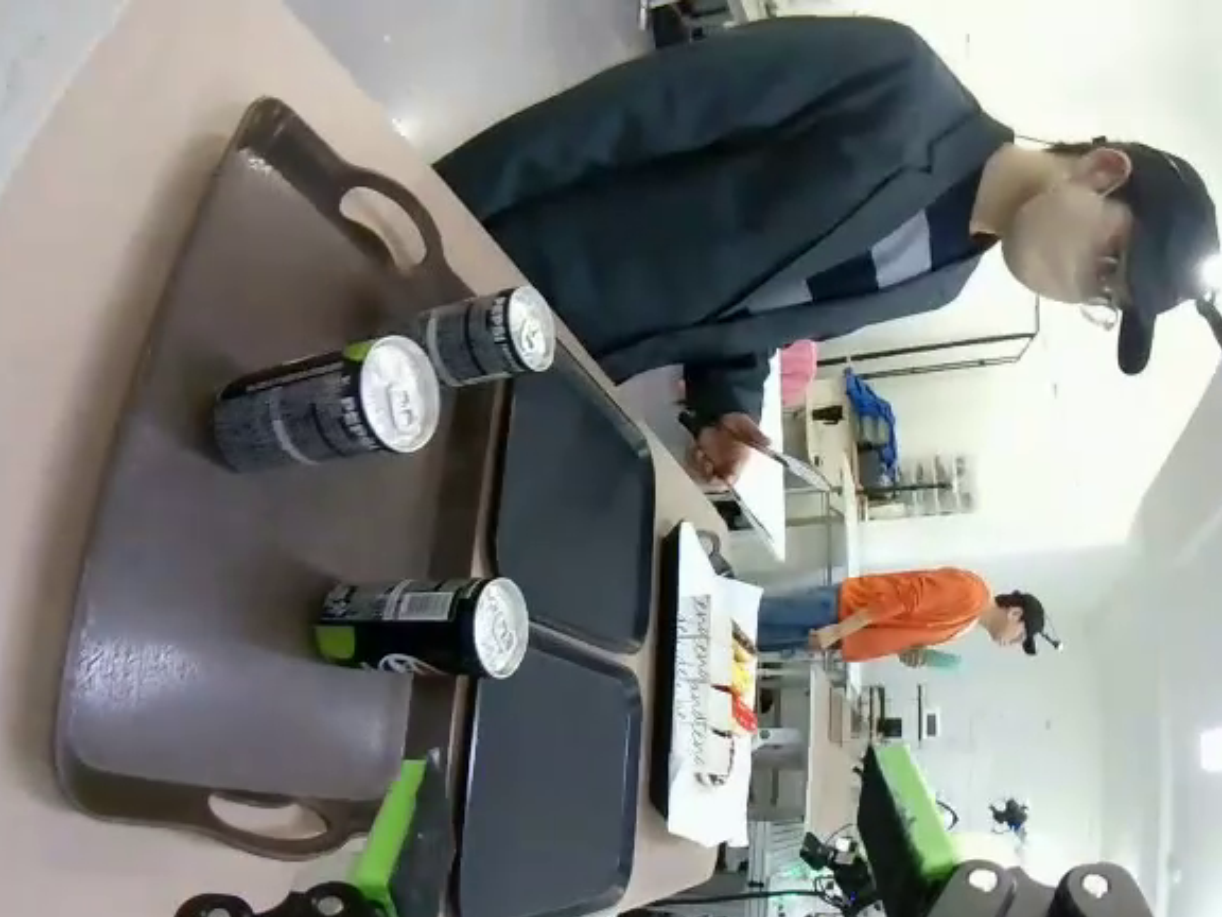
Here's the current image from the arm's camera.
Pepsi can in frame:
Yes.
